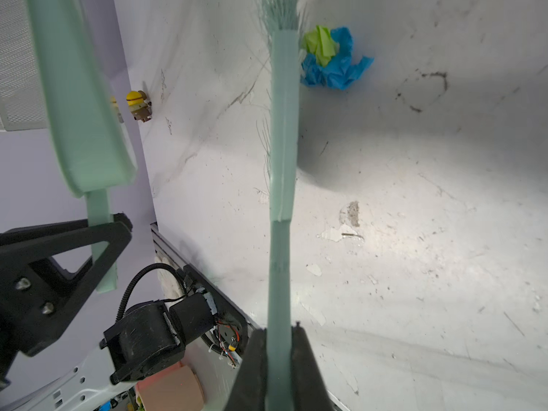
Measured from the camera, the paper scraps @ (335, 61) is 6.0 inches away.
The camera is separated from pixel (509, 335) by 5.1 inches.
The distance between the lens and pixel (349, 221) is 7.4 inches.
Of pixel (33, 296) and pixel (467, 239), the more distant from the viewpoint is pixel (33, 296).
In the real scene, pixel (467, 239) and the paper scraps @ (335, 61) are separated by 4.8 inches, point to point.
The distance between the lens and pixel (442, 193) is 5.4 inches.
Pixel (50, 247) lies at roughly 6.4 inches from the camera.
